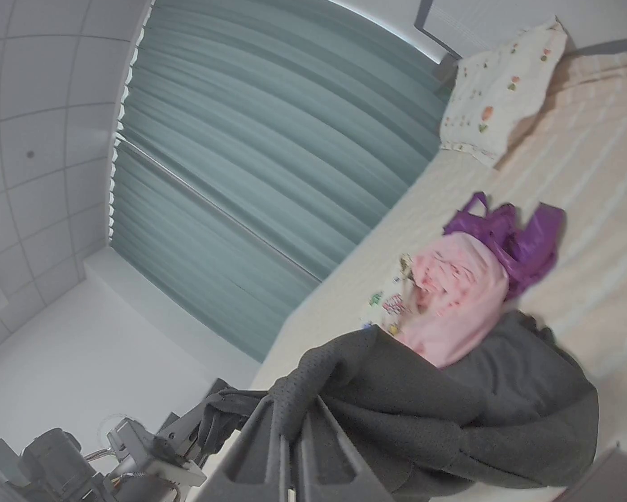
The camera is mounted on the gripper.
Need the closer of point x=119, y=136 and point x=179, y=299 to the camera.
point x=119, y=136

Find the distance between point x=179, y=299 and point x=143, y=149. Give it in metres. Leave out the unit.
1.82

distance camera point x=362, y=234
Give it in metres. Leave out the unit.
1.70

